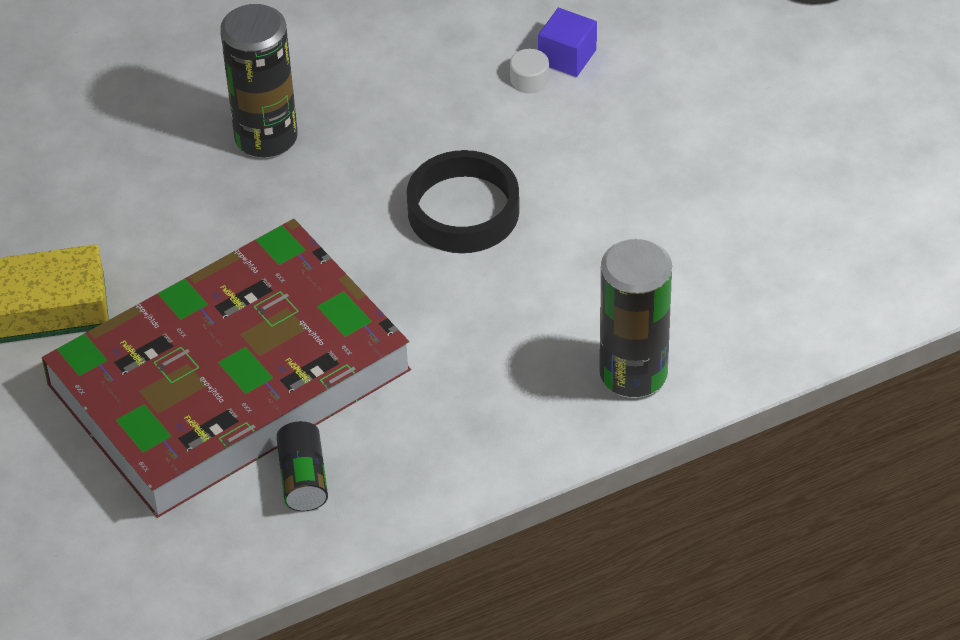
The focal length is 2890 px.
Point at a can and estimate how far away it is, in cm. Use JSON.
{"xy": [635, 317], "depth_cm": 215.6}
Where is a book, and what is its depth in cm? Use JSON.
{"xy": [225, 365], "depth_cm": 222.1}
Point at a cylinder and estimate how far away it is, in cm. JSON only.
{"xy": [529, 70], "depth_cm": 243.3}
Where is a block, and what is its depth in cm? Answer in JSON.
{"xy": [568, 41], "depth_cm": 243.2}
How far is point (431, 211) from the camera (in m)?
2.364
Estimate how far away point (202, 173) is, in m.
2.397
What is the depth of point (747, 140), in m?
2.406
